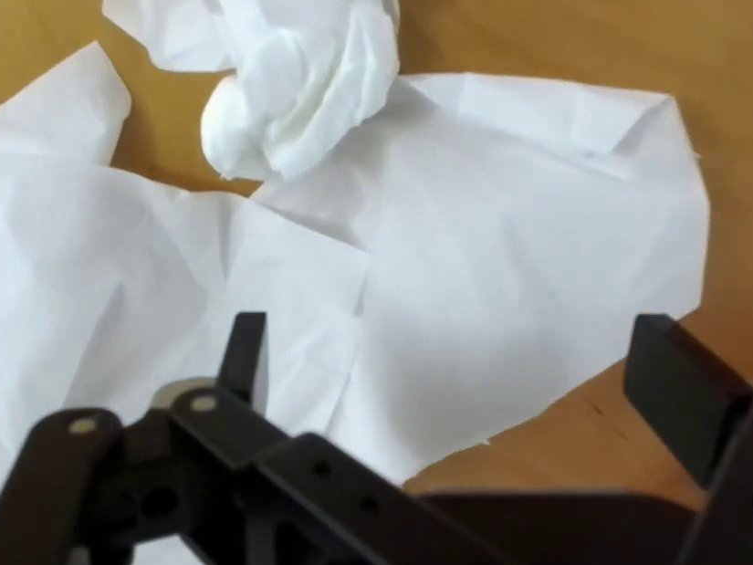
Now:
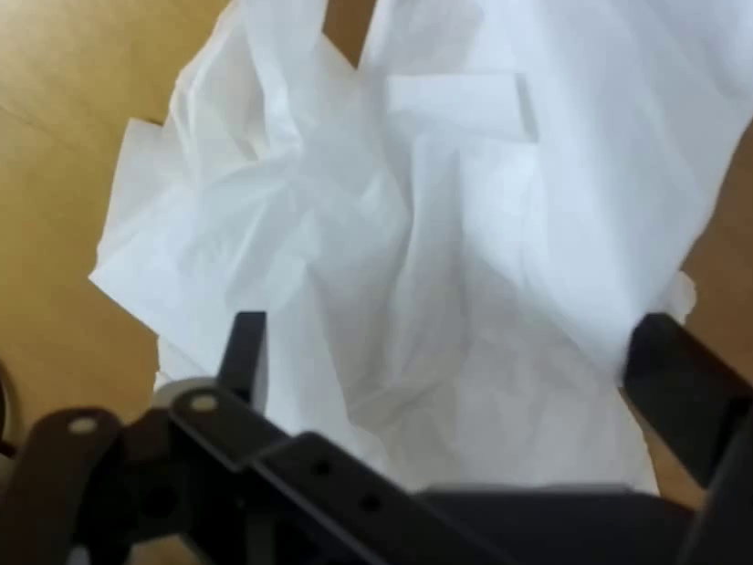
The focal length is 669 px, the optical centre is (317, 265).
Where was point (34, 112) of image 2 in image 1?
out of view
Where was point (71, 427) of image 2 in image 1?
on the gripper
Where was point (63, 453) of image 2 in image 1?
on the gripper
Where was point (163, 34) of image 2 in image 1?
out of view
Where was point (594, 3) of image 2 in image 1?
out of view
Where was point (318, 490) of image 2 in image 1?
on the gripper
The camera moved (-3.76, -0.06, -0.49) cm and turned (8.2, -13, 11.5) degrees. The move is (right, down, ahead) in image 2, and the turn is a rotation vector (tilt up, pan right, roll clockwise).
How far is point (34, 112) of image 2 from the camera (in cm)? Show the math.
Match in image 1: out of view, so can't triangulate
Depth by eye ≈ 21.5 cm
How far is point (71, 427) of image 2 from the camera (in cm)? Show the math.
Match in image 1: it moves with the camera, so can't triangulate
Depth by eye ≈ 10.5 cm
